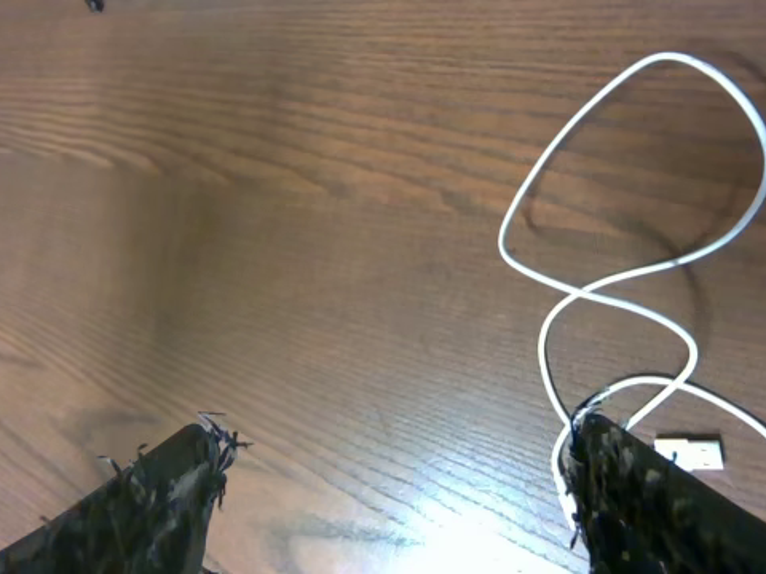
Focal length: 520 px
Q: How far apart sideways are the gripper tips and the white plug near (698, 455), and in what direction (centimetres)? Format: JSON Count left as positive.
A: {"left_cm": -14.1}
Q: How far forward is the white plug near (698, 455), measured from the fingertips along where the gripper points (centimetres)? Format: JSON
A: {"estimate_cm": 10.7}
